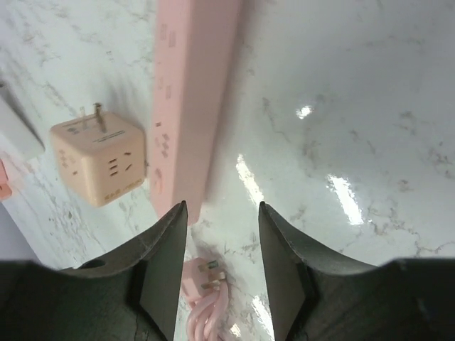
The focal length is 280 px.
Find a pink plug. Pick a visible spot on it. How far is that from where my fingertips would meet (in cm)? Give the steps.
Where the fingertips would meet: at (222, 210), depth: about 14.9 cm
Pink plug: at (202, 273), depth: about 24.9 cm
Forward = object depth - fingertip depth = 24.9 - 14.9 = 10.0 cm
Right of the fingertips: about -1.9 cm
Down from the fingertips: about 7.1 cm
Distance = sqrt(forward^2 + right^2 + down^2) = sqrt(10.0^2 + (-1.9)^2 + 7.1^2) = 12.4 cm
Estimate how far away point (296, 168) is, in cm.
16.7
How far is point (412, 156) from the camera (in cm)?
12.7
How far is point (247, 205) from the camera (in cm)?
20.3
